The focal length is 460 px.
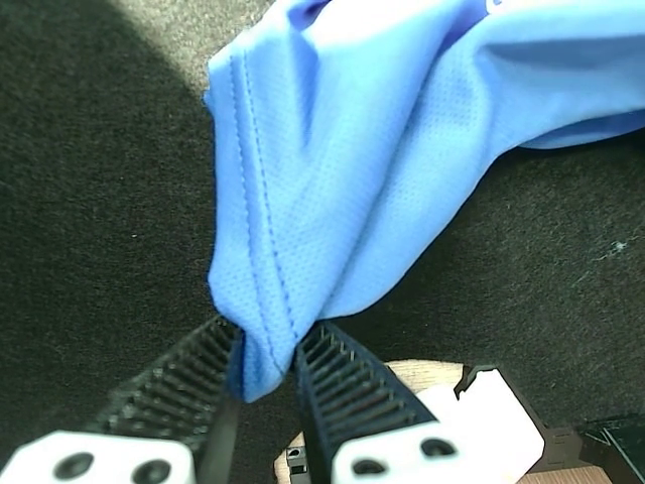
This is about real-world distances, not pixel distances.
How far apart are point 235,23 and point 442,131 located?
78mm

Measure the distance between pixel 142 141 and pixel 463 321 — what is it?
0.580 feet

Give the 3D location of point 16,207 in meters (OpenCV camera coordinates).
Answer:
(-0.118, -0.011, 0.185)

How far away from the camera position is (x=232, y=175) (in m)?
0.123

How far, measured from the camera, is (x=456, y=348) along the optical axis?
0.814 ft

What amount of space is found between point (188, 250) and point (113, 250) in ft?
0.104

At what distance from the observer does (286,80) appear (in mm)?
123

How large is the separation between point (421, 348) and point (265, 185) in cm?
16.4

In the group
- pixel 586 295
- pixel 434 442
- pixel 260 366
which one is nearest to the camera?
pixel 434 442

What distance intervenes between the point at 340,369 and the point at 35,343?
175mm

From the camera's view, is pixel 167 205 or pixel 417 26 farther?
pixel 167 205

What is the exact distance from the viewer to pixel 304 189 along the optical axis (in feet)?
0.387

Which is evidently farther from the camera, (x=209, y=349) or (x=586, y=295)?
(x=586, y=295)

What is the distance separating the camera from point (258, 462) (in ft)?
0.809

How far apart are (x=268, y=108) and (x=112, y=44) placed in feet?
0.243

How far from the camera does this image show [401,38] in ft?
0.428

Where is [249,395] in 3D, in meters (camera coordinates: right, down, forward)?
(-0.016, 0.042, 0.119)

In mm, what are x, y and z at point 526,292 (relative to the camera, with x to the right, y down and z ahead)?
(109, 29, 233)

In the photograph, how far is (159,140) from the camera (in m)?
0.172

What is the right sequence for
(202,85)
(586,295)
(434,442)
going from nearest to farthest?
(434,442), (202,85), (586,295)

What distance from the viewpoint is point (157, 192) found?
18.0cm

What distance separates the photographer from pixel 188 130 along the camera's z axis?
17.0 cm
